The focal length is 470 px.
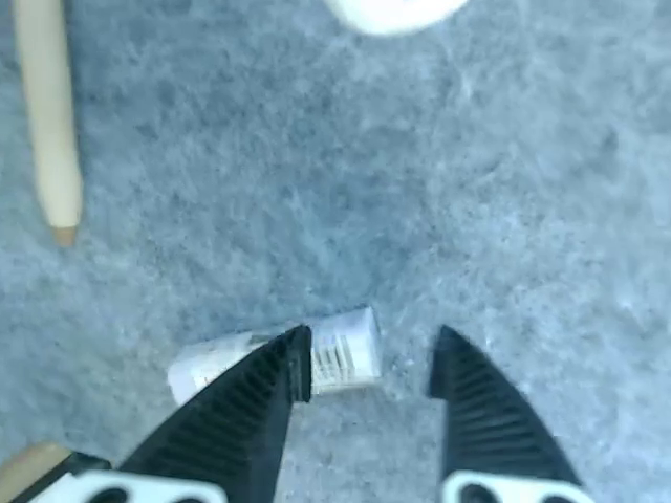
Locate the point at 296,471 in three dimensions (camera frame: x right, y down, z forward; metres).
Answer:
(-0.017, 0.071, 0.155)

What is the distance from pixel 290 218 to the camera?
0.435 feet

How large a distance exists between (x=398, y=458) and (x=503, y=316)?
0.056m

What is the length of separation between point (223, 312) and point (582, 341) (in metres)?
0.103

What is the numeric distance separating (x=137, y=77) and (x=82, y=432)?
0.393 feet

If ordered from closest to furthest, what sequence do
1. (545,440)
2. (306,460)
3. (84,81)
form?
(545,440) < (84,81) < (306,460)

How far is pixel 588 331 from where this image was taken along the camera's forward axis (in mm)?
129

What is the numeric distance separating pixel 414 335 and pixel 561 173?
0.059 m

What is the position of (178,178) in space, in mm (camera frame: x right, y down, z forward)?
(-48, -21, 134)

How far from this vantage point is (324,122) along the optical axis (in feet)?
0.408

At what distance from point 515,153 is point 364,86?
0.042 meters

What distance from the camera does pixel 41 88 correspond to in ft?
0.424

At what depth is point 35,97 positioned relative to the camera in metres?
0.130

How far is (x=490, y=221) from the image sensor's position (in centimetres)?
12.5

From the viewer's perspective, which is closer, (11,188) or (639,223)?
(639,223)

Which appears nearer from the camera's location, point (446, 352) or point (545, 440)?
point (545, 440)

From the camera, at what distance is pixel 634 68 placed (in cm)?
11.1

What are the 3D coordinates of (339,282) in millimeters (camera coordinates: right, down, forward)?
(-3, 9, 136)

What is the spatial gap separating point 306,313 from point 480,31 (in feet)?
0.287

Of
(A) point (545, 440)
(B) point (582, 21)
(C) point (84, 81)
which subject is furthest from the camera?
(C) point (84, 81)

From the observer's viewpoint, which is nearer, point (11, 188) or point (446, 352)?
point (446, 352)

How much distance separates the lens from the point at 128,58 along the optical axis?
0.417ft

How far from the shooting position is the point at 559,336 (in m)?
0.131
